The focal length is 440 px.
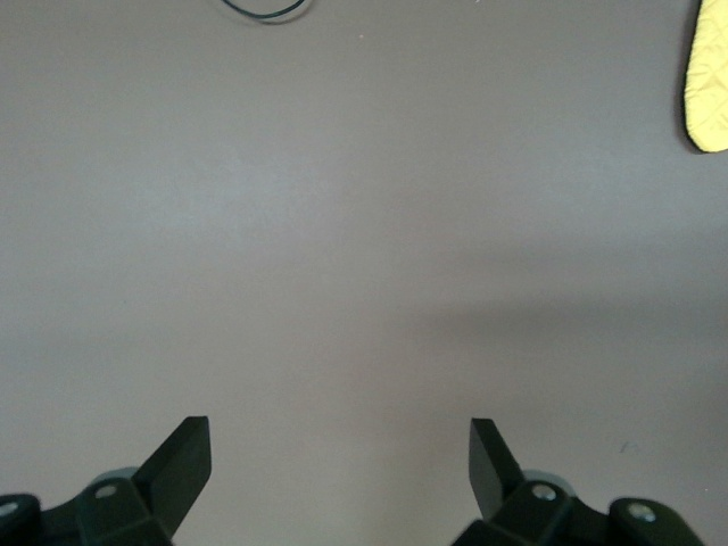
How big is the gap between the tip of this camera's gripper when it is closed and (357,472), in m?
0.54

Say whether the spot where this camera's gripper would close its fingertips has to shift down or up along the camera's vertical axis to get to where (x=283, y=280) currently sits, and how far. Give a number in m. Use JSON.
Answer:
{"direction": "up", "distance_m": 0.059}

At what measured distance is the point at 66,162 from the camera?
1.976ft

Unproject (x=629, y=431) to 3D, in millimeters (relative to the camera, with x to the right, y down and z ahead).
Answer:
(381, 223, 635)

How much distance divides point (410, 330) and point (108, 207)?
1.489 ft

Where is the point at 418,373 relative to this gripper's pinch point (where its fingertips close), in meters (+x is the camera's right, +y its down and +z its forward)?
(0.082, 0.074, 0.464)

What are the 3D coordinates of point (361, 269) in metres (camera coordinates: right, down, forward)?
(-0.009, -0.012, 0.611)

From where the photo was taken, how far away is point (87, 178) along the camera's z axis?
23.80 inches

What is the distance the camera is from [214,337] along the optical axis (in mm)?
629

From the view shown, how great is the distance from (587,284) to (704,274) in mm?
162

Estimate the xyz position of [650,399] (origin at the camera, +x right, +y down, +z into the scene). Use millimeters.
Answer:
(406, 175, 628)

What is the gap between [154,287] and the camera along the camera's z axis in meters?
0.62

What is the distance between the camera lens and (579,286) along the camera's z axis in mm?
609

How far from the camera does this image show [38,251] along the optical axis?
2.030 ft

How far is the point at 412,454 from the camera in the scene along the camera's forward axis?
2.116 ft

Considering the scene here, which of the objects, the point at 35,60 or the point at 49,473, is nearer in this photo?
the point at 35,60

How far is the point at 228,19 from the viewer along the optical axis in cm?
57.6

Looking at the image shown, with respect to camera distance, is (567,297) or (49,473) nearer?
(567,297)

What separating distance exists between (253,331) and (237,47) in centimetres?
38.5

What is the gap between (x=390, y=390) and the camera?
63.3 cm

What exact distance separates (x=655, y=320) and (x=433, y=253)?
12.88 inches

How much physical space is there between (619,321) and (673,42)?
37.2 cm

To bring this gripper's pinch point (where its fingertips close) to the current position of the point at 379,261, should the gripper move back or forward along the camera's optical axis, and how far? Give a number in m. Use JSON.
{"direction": "forward", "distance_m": 0.445}

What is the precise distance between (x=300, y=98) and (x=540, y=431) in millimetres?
577

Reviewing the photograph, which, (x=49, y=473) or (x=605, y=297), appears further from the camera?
(x=49, y=473)
